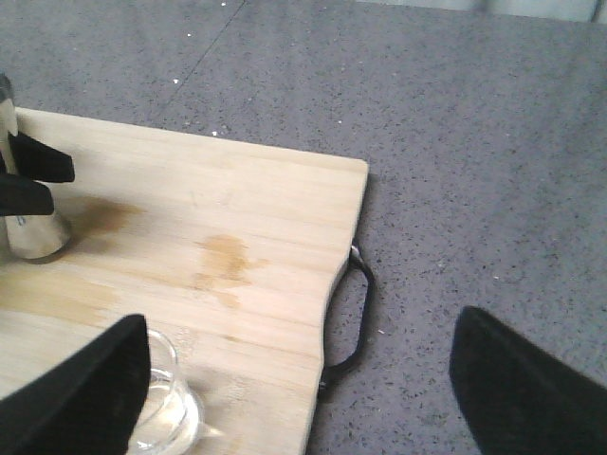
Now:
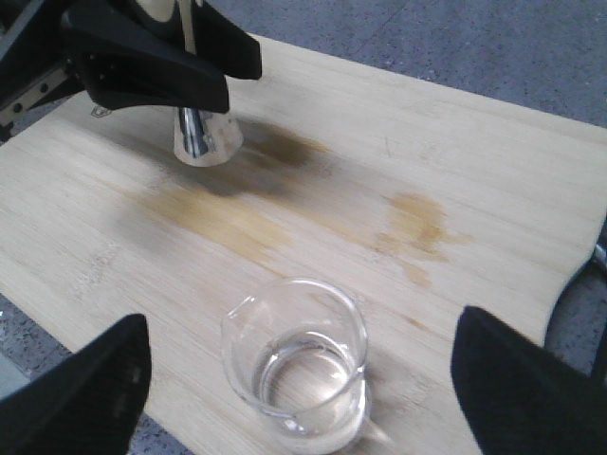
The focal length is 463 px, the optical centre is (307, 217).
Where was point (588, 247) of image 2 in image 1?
[346, 249]
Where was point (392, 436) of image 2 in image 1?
[222, 429]
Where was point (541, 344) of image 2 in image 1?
[321, 328]
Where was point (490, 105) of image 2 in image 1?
[270, 152]
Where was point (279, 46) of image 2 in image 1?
[83, 122]
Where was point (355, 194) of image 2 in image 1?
[171, 245]
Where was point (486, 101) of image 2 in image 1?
[266, 149]
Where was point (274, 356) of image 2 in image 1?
hidden
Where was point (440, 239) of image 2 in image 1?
[244, 267]
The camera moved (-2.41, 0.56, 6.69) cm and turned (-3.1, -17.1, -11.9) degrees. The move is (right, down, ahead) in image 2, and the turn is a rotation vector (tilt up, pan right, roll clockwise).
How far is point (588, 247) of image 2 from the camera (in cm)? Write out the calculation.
In image 1: (346, 249)
Lens distortion: small
With the camera's turn undone = (346, 249) rotated by (3.1, 17.1, 11.9) degrees = (486, 248)
Parallax in x = 486 - 588 = -102 px
Pixels from centre = 486 - 307 = 179 px
Depth = (focal length * move right - pixels from centre * move ahead) / parallax = (463 * (-2.41) - 179 * 6.69) / (-102) = (-1115.83 - 1197.51) / (-102) = -2313.34 / (-102) = 22.7 cm
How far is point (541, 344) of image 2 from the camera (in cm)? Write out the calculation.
In image 1: (321, 328)
Lens distortion: small
With the camera's turn undone = (321, 328) rotated by (3.1, 17.1, 11.9) degrees = (441, 322)
Parallax in x = 441 - 541 = -100 px
Pixels from centre = 441 - 307 = 134 px
Depth = (focal length * move right - pixels from centre * move ahead) / parallax = (463 * (-2.41) - 134 * 6.69) / (-100) = (-1115.83 - 896.46) / (-100) = -2012.29 / (-100) = 20.1 cm
